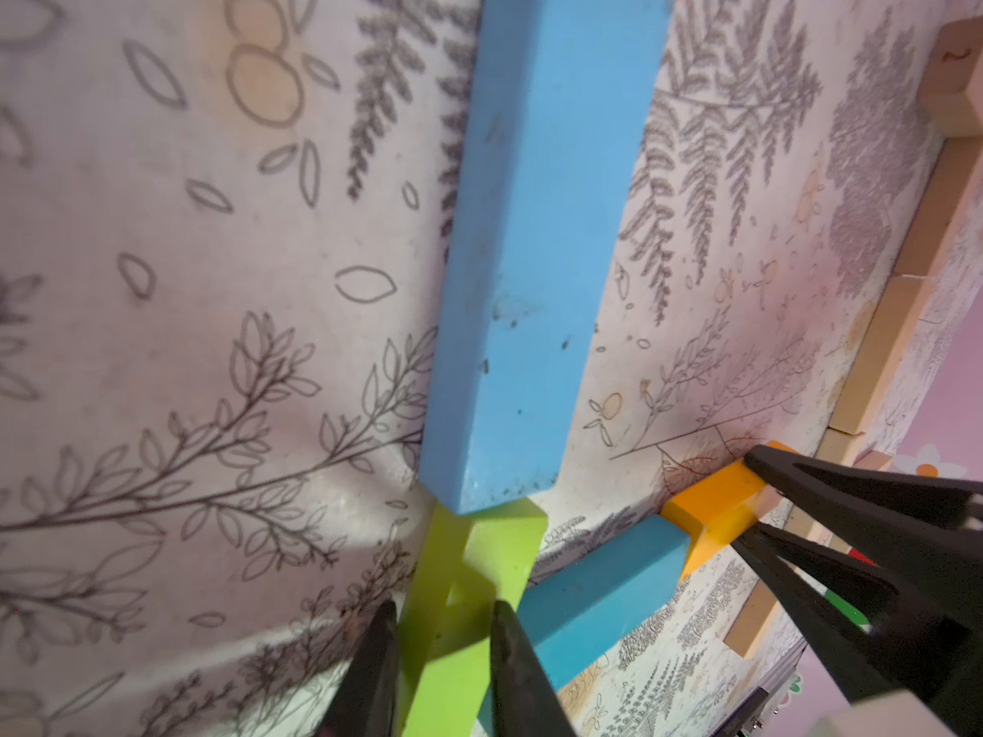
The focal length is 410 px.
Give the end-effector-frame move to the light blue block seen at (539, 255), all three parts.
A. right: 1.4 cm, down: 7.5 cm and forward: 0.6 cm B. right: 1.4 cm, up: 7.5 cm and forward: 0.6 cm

B.

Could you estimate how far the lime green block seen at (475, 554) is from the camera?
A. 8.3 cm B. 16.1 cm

A.

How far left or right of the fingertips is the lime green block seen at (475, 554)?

right: 0.5 cm

